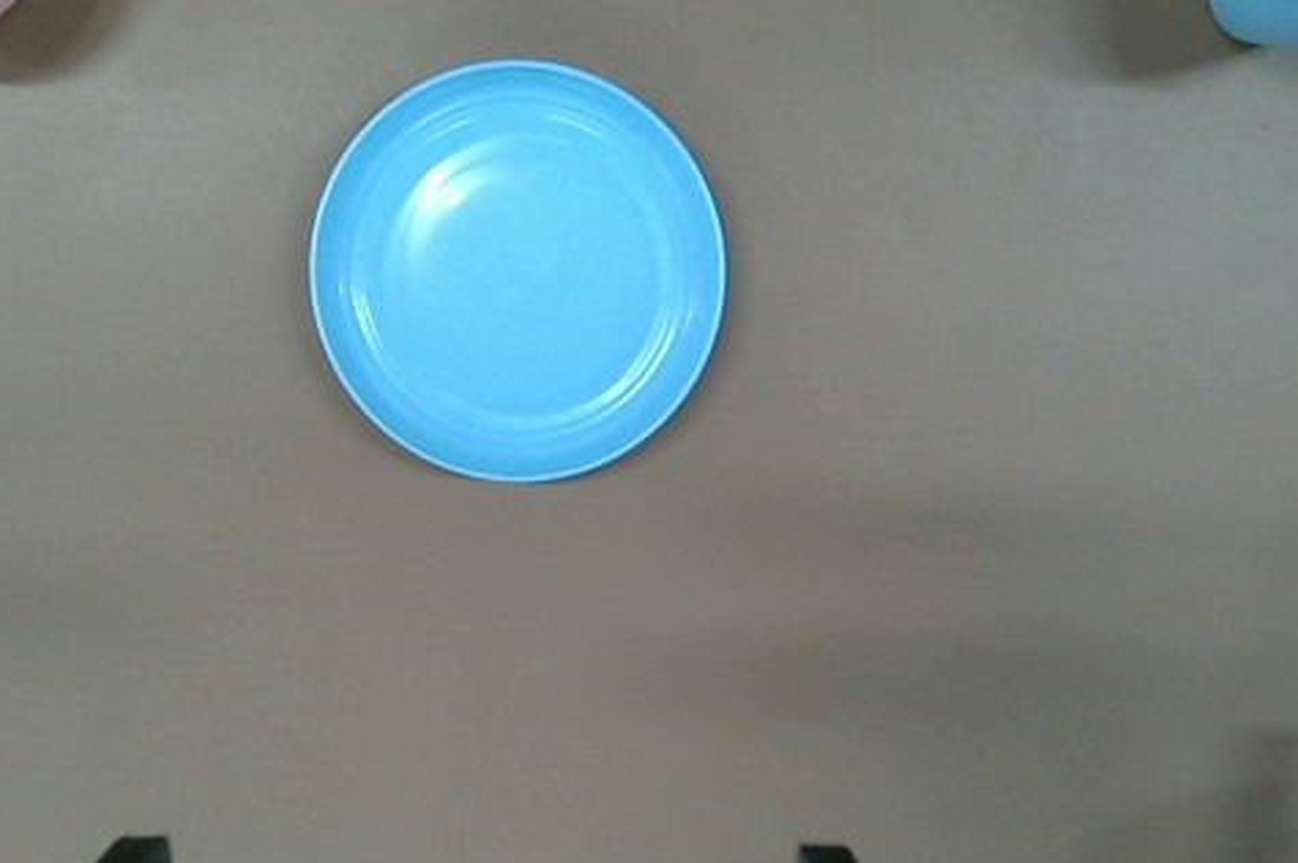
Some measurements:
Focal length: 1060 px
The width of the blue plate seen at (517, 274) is 19.7 cm.
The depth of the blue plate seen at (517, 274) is 51.8 cm.
